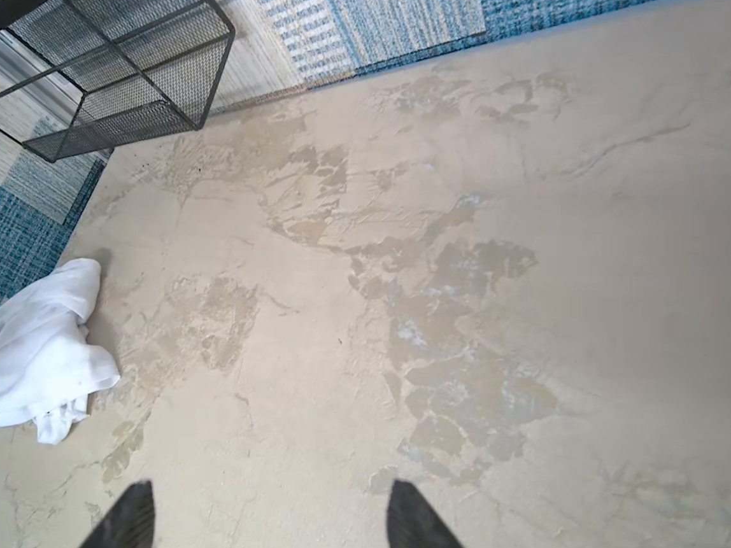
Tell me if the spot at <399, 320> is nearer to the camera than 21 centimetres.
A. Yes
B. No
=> B
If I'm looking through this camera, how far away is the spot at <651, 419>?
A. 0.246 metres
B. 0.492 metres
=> A
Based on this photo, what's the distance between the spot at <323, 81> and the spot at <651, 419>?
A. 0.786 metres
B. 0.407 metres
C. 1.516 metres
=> B
